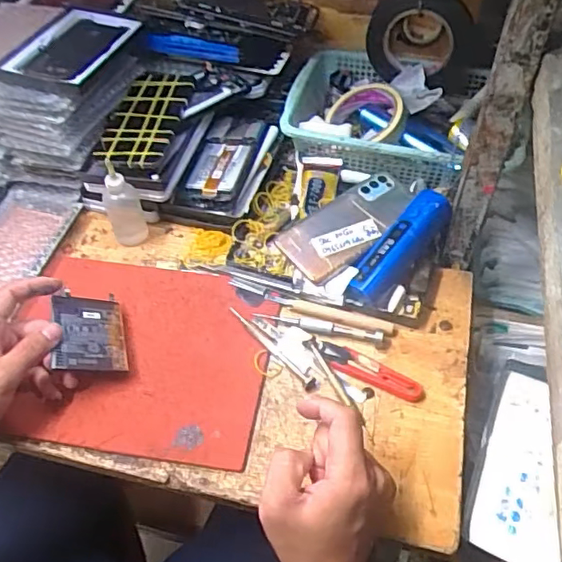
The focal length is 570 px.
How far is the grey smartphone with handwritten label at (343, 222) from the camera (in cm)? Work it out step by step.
Edges: (293, 264), (407, 188)
Actual size across the view: about 14.4 cm
Apparent size = sqrt((407 - 293)^2 + (264 - 188)^2) = 137 px
Distance = focal length * actual size / apparent size = 570 * 14.4 / 137 = 59.9 cm
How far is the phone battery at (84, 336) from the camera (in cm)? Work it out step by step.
Edges: (64, 289), (64, 370)
Actual size across the view: about 7.2 cm
Apparent size = 370 - 289 = 81 px
Distance = focal length * actual size / apparent size = 570 * 7.2 / 81 = 50.7 cm
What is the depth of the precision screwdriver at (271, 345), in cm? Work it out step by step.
Edges: (230, 307), (314, 387)
Actual size across the view: about 10.8 cm
Apparent size = sqrt((314 - 230)^2 + (387 - 307)^2) = 116 px
Distance = focal length * actual size / apparent size = 570 * 10.8 / 116 = 53.1 cm
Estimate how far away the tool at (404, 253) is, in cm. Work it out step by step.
Edges: (446, 197), (352, 301)
Actual size across the view: about 14.1 cm
Apparent size = sqrt((446 - 352)^2 + (301 - 197)^2) = 140 px
Distance = focal length * actual size / apparent size = 570 * 14.1 / 140 = 57.4 cm
